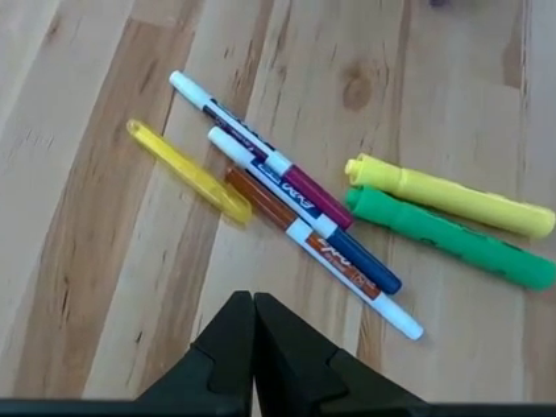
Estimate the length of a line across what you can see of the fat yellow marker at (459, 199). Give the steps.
True size ≈ 12.3 cm
Endpoints: (347, 166), (553, 227)
Apparent size = √((553 − 347)² + (227 − 166)²) = 215 px
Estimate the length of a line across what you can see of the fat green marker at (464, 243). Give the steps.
True size ≈ 12.4 cm
Endpoints: (347, 196), (554, 280)
Apparent size = √((554 − 347)² + (280 − 196)²) = 223 px
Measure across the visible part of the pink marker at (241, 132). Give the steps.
True size ≈ 13.7 cm
Endpoints: (172, 73), (350, 225)
Apparent size = √((350 − 172)² + (225 − 73)²) = 234 px
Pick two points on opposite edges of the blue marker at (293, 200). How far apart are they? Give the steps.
True size ≈ 13.6 cm
Endpoints: (211, 129), (397, 289)
Apparent size = √((397 − 211)² + (289 − 129)²) = 245 px
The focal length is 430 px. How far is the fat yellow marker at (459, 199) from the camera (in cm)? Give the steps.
Depth = focal length × true size / apparent size = 430 × 12.3 / 215 = 24.6 cm
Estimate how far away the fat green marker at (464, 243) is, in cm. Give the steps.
Depth = focal length × true size / apparent size = 430 × 12.4 / 223 = 23.9 cm
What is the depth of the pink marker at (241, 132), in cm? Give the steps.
Depth = focal length × true size / apparent size = 430 × 13.7 / 234 = 25.2 cm
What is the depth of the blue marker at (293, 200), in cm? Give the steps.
Depth = focal length × true size / apparent size = 430 × 13.6 / 245 = 23.9 cm
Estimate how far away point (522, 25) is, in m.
0.302
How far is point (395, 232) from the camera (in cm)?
24.9
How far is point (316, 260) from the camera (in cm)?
23.9
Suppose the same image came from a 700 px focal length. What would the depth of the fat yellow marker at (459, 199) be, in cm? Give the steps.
Depth = focal length × true size / apparent size = 700 × 12.3 / 215 = 40.0 cm
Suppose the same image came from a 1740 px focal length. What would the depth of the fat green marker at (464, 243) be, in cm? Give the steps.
Depth = focal length × true size / apparent size = 1740 × 12.4 / 223 = 96.8 cm
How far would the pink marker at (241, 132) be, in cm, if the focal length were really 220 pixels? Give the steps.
Depth = focal length × true size / apparent size = 220 × 13.7 / 234 = 12.9 cm
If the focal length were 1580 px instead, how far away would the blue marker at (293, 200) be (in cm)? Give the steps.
Depth = focal length × true size / apparent size = 1580 × 13.6 / 245 = 87.7 cm
